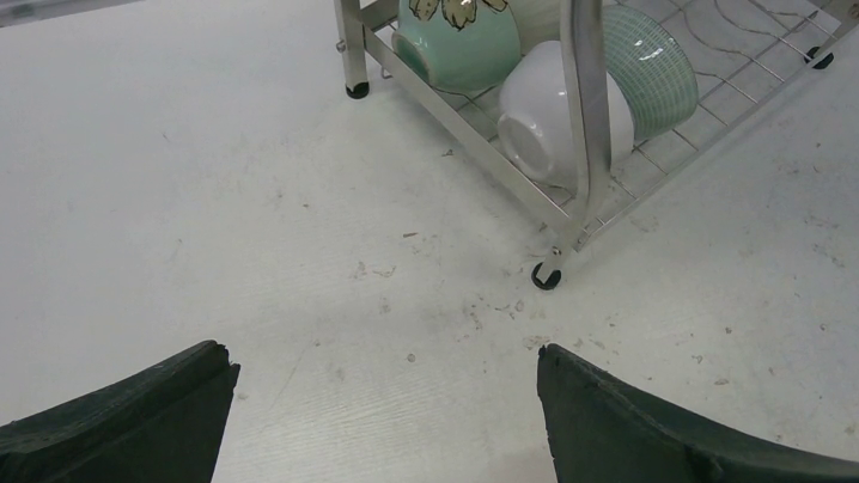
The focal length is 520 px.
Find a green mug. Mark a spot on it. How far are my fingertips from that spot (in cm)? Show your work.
Where the fingertips would meet: at (381, 352), depth: about 14.9 cm
Green mug: at (456, 42), depth: about 38.6 cm
Forward = object depth - fingertip depth = 38.6 - 14.9 = 23.7 cm
Right of the fingertips: about 4.8 cm
Down from the fingertips: about -20.5 cm
Straight-line distance = sqrt(forward^2 + right^2 + down^2) = sqrt(23.7^2 + 4.8^2 + (-20.5)^2) = 31.7 cm
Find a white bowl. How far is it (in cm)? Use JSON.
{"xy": [534, 124], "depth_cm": 36.0}
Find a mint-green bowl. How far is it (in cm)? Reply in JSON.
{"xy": [650, 68], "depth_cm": 36.1}
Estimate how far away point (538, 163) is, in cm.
38.0
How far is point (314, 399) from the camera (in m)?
0.405
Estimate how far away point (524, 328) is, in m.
0.422
